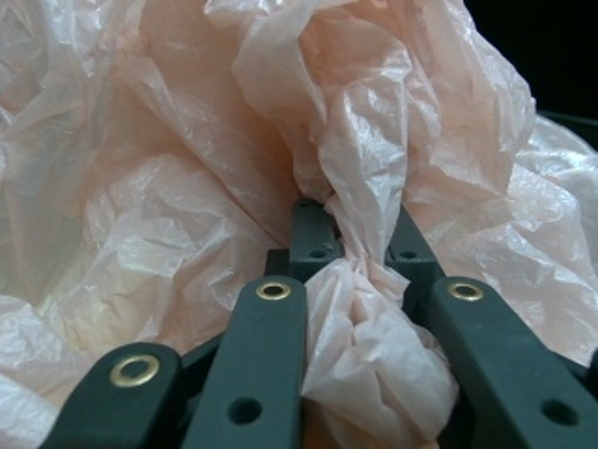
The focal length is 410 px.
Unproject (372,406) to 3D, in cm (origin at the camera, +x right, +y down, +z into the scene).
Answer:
(1.2, 3.0, 6.6)

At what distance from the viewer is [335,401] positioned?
0.066 meters

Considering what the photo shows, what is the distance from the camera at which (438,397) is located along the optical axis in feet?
0.217

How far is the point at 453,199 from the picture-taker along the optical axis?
0.140 m

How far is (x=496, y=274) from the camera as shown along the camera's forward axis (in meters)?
0.122

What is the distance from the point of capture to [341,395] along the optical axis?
2.60 inches

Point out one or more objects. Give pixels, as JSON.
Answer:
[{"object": "pink plastic bag", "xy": [365, 188]}]

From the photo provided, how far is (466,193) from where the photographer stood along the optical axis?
0.141m

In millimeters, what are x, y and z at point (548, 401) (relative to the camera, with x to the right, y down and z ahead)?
(34, 24, 54)

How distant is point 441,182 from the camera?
141 millimetres

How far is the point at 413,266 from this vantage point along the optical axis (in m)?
0.086
